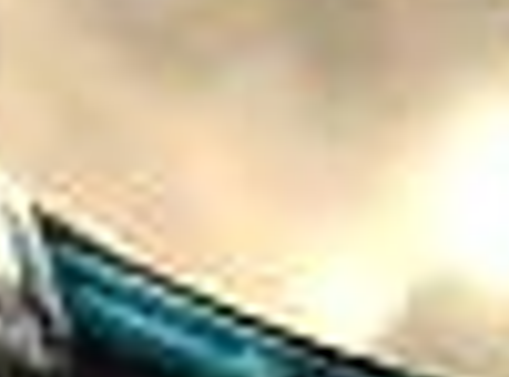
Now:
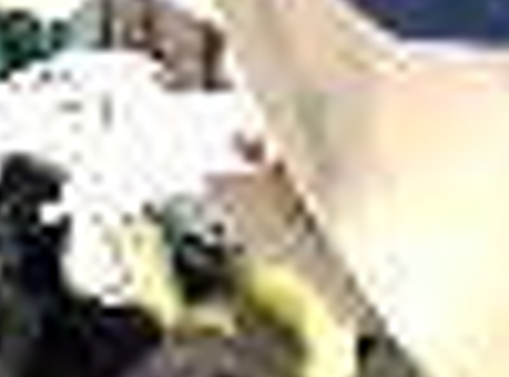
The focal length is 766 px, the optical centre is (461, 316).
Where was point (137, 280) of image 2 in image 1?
out of view
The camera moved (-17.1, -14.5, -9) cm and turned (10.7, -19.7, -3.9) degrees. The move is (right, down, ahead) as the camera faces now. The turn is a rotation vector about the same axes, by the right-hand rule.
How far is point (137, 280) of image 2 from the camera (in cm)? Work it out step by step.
Same point in image 1: out of view, so can't triangulate
Depth by eye ≈ 146.6 cm
